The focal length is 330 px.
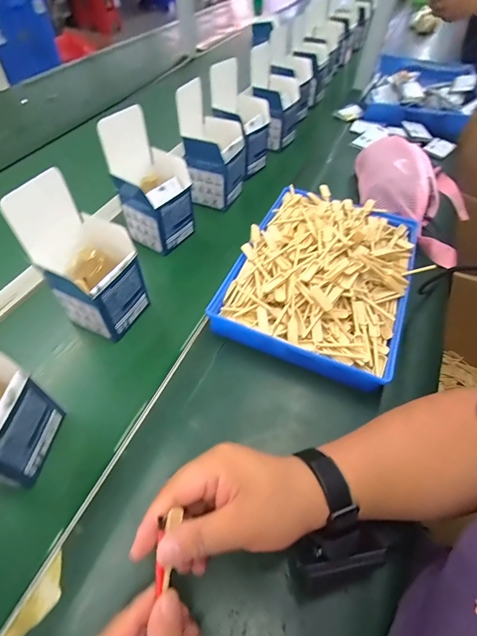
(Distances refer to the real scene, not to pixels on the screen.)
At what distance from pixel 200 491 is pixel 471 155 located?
38.38 inches

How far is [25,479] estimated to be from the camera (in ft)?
1.06

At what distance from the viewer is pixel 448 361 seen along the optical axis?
90.6cm

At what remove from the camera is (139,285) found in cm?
44.2

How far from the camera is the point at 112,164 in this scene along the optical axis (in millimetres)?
465

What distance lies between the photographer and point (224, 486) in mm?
242

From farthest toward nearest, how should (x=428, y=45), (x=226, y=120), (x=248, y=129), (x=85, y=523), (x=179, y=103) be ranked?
(x=428, y=45)
(x=248, y=129)
(x=226, y=120)
(x=179, y=103)
(x=85, y=523)

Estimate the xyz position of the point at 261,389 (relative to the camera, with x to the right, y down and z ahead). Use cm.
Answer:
(2.7, 8.6, 39.7)

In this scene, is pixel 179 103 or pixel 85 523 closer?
pixel 85 523

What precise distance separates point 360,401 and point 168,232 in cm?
36.8

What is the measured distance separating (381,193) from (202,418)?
481 millimetres

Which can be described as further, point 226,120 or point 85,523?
point 226,120

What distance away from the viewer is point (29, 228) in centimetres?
35.4

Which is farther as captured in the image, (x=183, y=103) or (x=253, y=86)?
(x=253, y=86)

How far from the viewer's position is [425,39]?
5.052 ft

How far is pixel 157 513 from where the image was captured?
23.6 cm

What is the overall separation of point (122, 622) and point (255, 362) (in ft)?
0.86

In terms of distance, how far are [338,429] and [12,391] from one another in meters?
0.34

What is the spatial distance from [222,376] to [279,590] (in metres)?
0.21

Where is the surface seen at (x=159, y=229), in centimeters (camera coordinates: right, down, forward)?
(-12.1, -13.5, 50.8)

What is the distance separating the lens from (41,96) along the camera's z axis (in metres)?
0.85

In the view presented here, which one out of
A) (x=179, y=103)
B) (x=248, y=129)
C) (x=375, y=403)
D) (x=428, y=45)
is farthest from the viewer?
(x=428, y=45)

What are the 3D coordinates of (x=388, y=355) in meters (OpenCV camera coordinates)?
(0.180, 0.045, 0.398)
